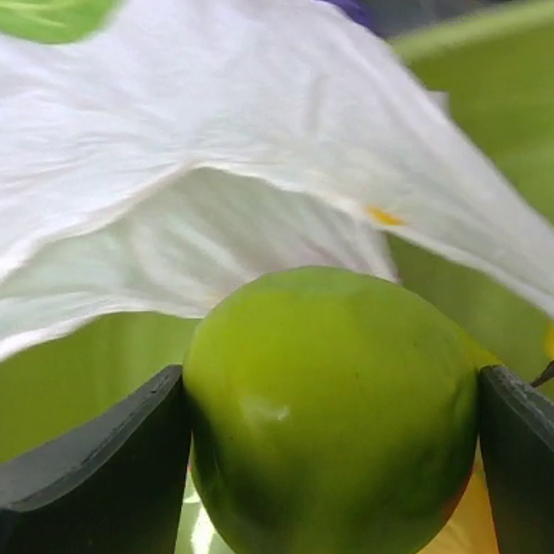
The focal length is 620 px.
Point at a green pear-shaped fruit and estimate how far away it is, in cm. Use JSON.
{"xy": [327, 366], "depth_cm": 11.2}
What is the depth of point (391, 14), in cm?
31.2
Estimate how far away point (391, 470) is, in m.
0.113
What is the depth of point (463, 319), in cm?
27.6
